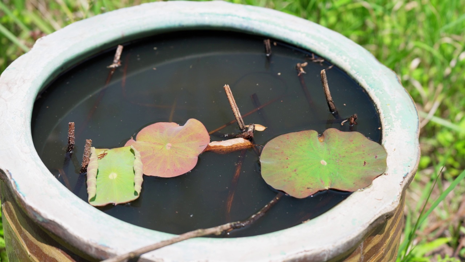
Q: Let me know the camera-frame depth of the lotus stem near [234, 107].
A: 91.9 cm
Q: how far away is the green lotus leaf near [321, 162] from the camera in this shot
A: 87.2 cm
